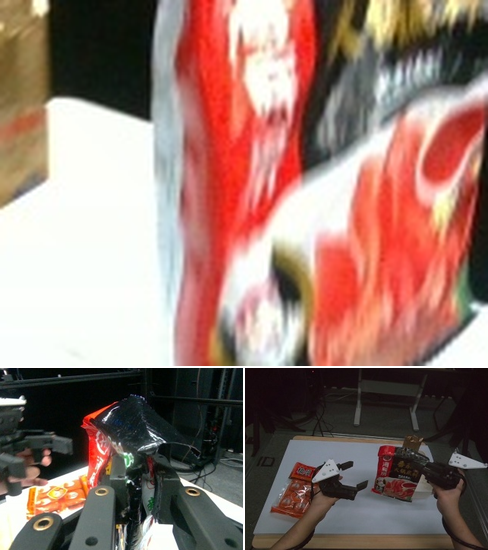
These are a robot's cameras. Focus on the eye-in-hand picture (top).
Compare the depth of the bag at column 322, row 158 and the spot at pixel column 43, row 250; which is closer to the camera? bag at column 322, row 158
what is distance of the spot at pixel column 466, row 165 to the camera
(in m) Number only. 0.256
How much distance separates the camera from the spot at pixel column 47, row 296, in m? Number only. 0.393
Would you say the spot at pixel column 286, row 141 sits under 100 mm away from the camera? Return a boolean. False
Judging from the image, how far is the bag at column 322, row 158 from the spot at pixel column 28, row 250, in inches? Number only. 9.8
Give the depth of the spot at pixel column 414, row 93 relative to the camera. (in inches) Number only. 9.1
